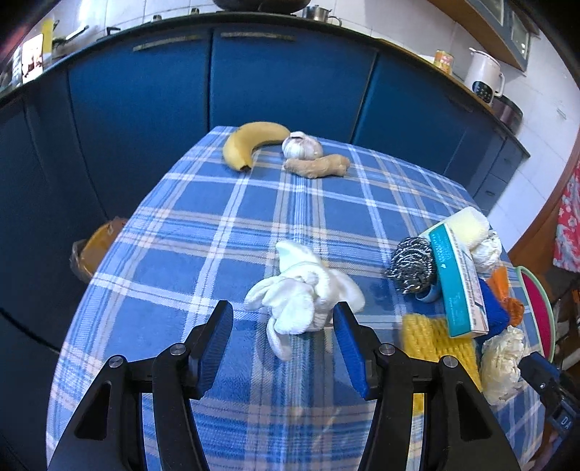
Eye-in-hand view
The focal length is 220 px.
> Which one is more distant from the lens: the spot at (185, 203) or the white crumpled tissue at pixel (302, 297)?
The spot at (185, 203)
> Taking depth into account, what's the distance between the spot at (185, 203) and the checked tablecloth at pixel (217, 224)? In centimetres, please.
4.9 centimetres
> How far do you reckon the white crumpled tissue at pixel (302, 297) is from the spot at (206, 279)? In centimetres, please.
7.8 centimetres
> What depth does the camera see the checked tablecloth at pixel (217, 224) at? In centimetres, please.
19.3 centimetres
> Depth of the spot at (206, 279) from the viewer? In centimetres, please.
15.6 centimetres
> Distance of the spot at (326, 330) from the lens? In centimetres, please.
14.4 centimetres
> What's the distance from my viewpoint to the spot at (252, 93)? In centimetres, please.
41.0 centimetres
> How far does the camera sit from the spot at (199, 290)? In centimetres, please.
14.9 centimetres
